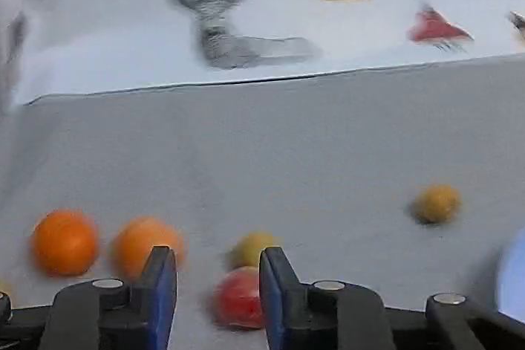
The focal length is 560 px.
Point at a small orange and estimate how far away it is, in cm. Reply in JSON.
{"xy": [61, 241], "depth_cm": 29.3}
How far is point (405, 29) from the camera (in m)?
0.60
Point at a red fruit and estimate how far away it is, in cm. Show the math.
Position in the image: (238, 299)
Opposite edges: (234, 270), (239, 327)
Size in the image = √((239 − 234)² + (327 − 270)²) = 57 px
True size ≈ 2.9 cm
Depth = focal length × true size ÷ size in the image = 560 × 2.9 ÷ 57 = 28.5 cm
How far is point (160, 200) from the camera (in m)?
0.36
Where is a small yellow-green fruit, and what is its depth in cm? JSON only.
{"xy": [437, 205], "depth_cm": 33.8}
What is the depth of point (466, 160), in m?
0.40
